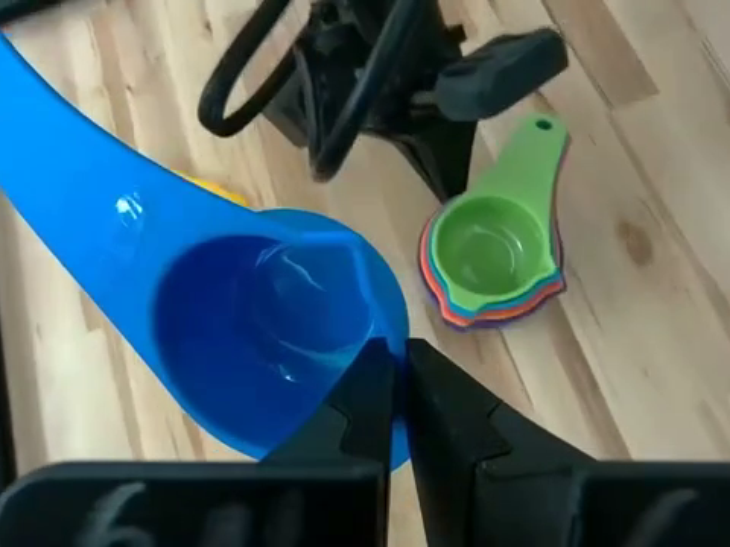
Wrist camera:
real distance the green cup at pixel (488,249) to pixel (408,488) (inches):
6.4
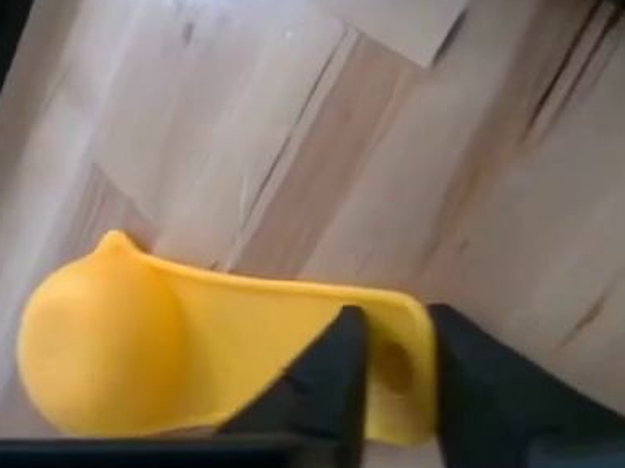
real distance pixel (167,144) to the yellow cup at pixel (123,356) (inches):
2.1
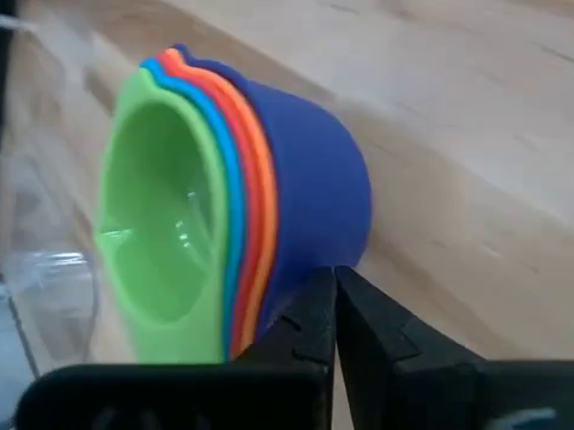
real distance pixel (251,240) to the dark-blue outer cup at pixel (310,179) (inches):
1.0
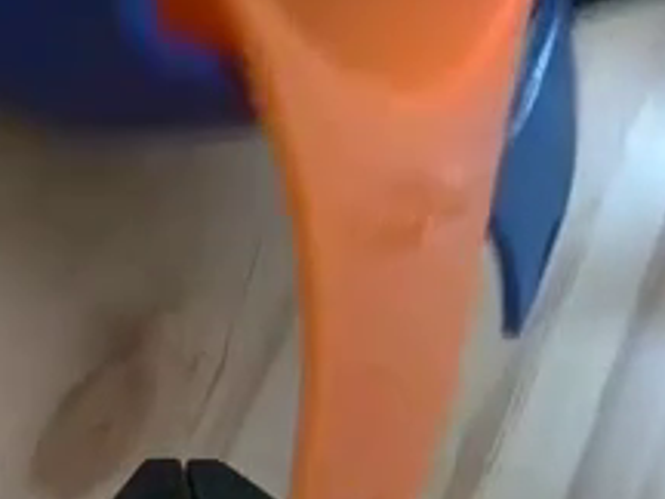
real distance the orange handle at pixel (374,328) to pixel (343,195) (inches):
0.7
